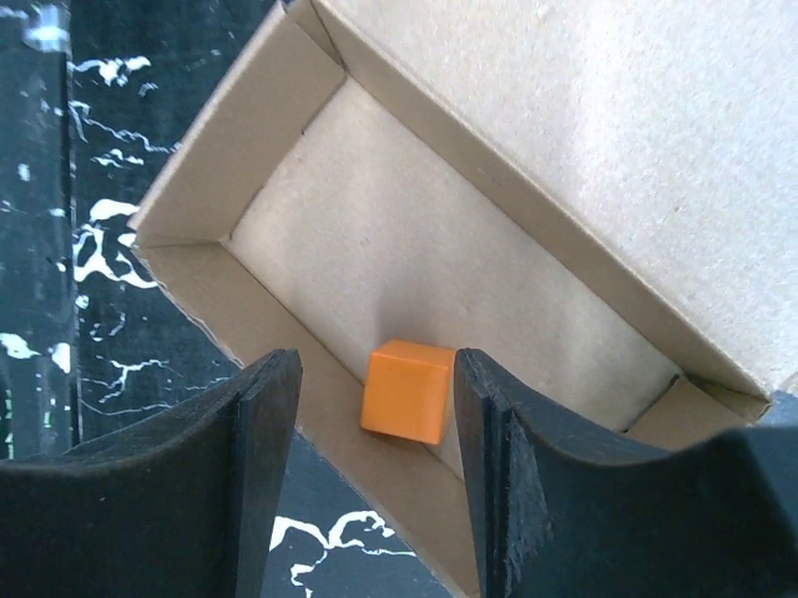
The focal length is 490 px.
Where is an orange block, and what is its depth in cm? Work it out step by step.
Pixel: (405, 398)
Opposite edges: (400, 436), (415, 344)
Span in the image = √((415 - 400)² + (436 - 344)²) = 93 px
Physical span ≈ 3.4 cm
Depth = focal length · physical span / span in the image = 490 · 3.4 / 93 = 17.9 cm
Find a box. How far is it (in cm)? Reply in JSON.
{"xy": [486, 175], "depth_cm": 16.1}
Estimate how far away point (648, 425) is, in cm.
17.0
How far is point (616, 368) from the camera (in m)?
0.180
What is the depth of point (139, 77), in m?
0.221
